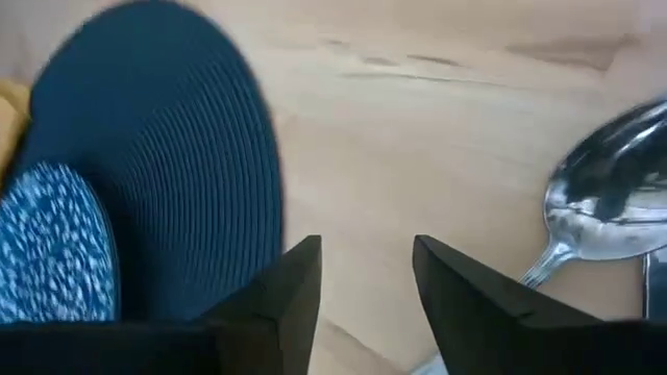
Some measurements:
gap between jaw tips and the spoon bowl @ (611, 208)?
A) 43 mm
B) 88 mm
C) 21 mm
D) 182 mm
B)
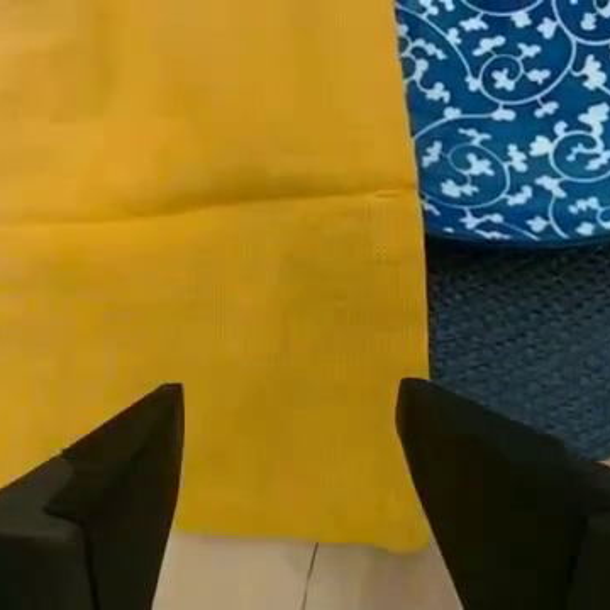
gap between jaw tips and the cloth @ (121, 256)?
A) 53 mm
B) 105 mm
B)
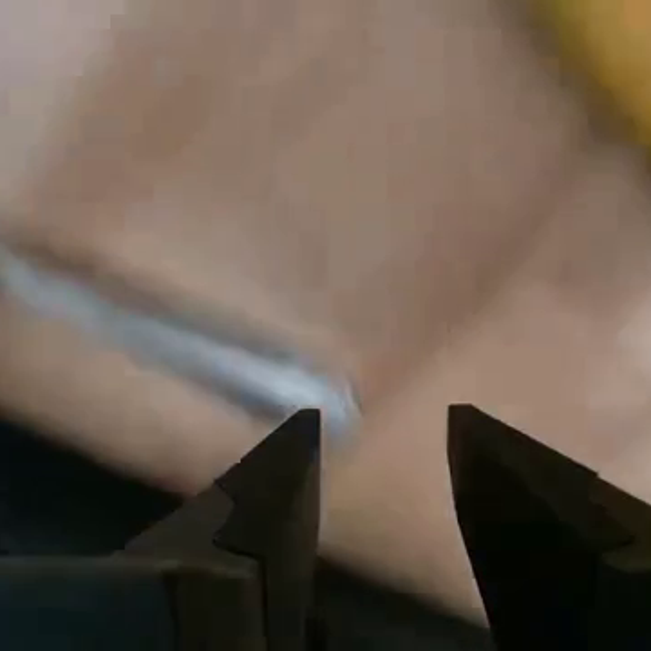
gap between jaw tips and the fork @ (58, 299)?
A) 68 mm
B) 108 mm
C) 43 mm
A)
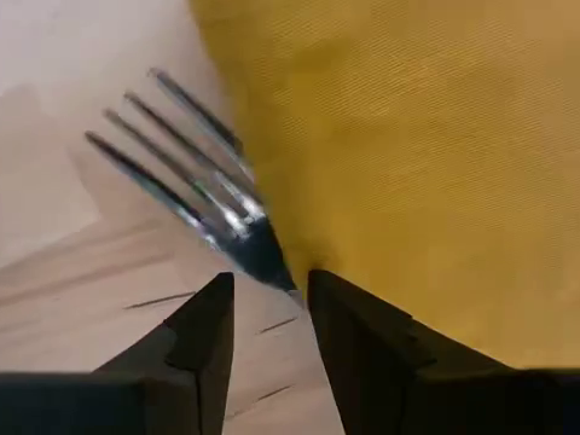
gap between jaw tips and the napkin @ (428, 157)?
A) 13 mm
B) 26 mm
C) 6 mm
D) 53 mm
D)
